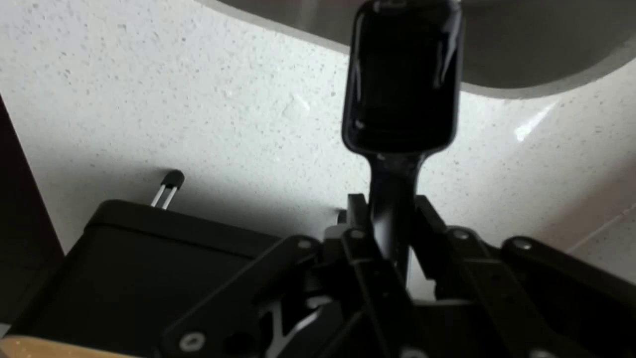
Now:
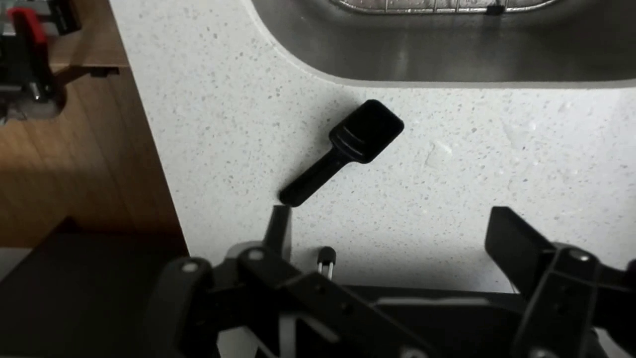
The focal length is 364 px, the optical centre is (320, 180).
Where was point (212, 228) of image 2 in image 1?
[47, 122]
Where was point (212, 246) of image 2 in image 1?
[49, 141]
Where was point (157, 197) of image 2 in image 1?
hidden
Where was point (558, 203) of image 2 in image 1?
hidden
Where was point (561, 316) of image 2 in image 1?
on the gripper
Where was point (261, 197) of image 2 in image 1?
[105, 103]
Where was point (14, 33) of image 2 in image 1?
out of view
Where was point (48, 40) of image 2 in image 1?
out of view
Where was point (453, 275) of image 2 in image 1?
[298, 221]
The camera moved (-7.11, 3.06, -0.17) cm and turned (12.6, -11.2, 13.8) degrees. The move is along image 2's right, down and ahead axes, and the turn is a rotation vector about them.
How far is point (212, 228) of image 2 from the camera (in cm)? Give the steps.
Match in image 1: (47, 122)
Lens distortion: small
Without the rotation = (47, 122) rotated by (-12.6, 11.2, -13.8) degrees = (147, 256)
Shift in x = 147 - 212 = -65 px
Pixels from centre = 147 - 320 = -173 px
Depth = (focal length · move right - pixels from centre · move ahead) / shift = (364 · (-7.11) - (-173) · (-0.17)) / (-65) = (-2588.04 - 29.41) / (-65) = -2617.45 / (-65) = 40.3 cm
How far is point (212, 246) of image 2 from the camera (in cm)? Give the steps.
Match in image 1: (49, 141)
Lens distortion: small
Without the rotation = (49, 141) rotated by (-12.6, 11.2, -13.8) degrees = (150, 272)
Shift in x = 150 - 212 = -62 px
Pixels from centre = 150 - 320 = -170 px
Depth = (focal length · move right - pixels from centre · move ahead) / shift = (364 · (-7.11) - (-170) · (-0.17)) / (-62) = (-2588.04 - 28.9) / (-62) = -2616.94 / (-62) = 42.2 cm
